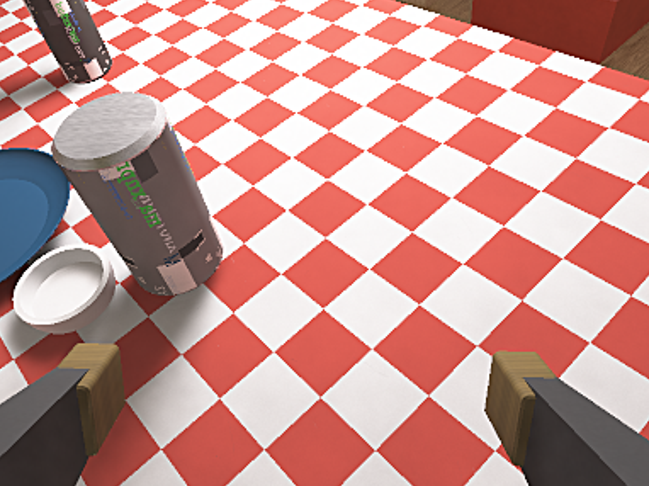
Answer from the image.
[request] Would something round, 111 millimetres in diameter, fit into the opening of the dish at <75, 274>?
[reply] no
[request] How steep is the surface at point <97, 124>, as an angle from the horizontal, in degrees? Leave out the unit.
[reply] 0
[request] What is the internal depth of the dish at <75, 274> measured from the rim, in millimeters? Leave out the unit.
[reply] 13
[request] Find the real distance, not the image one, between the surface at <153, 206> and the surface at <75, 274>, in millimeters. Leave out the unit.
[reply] 126
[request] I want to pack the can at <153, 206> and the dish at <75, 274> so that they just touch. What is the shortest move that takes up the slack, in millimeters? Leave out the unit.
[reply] 12
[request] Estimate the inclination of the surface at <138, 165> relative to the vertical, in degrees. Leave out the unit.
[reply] 1
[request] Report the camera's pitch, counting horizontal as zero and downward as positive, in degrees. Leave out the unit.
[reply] 49
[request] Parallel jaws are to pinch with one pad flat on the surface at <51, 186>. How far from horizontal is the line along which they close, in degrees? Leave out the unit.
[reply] 68
